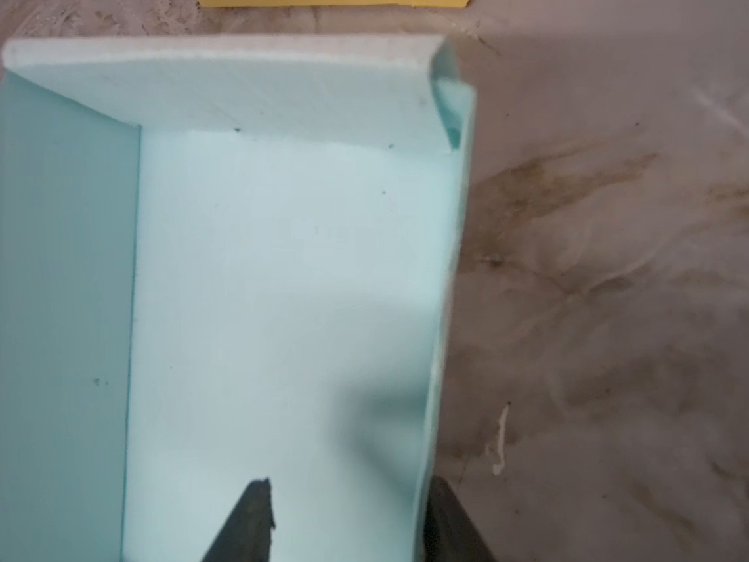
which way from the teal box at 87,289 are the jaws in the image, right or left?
Right

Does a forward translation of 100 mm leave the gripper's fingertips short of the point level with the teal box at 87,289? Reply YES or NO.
NO

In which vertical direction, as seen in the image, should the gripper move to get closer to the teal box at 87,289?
Up

